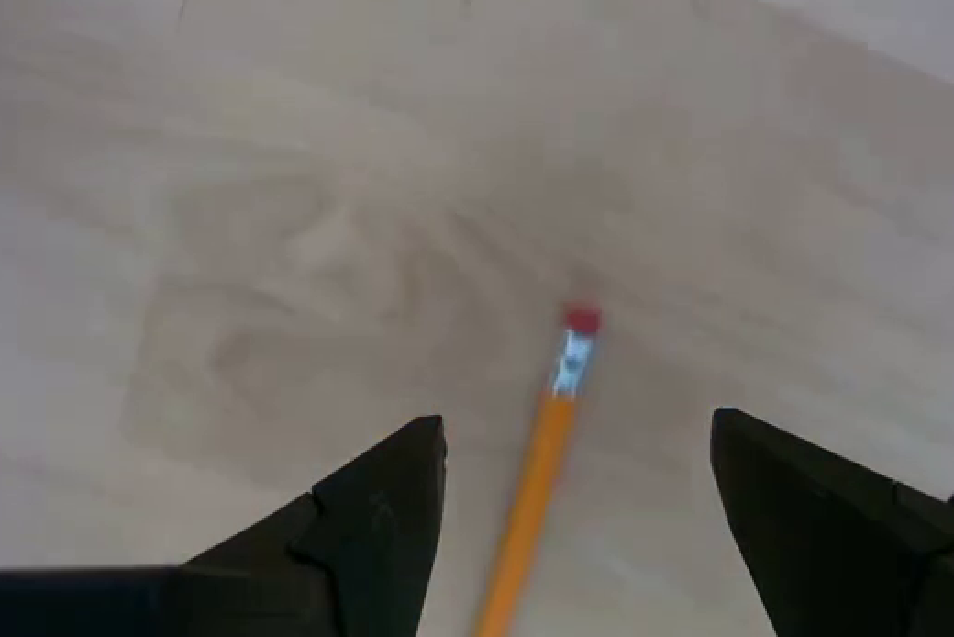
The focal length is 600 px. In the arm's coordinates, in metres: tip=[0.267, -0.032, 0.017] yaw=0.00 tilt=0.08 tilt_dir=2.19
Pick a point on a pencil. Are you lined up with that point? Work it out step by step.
Pencil: pixel (534, 487)
Spot straight below the gripper: (570, 376)
Offset right in the image ≈ -0.008 m
Offset up in the image ≈ -0.028 m
Image right, in the arm's axes = (cos(yaw), sin(yaw)) = (cos(0.00), sin(0.00)) = (1.000, 0.000)
Image up, in the arm's axes = (-sin(yaw), cos(yaw)) = (0.000, 1.000)
Move = offset right * image right + offset up * image up = -0.008 * (1.000, 0.000) + (-0.028) * (0.000, 1.000) = (-0.008, -0.028) m
Goal = tip + move = (0.267, -0.032) + (-0.008, -0.028) = (0.259, -0.060) m
Distance to move = sqrt((-0.008)^2 + (-0.028)^2) = 0.029 m
Lined up (within 0.02 m)? 0.029 >= 0.02, so no
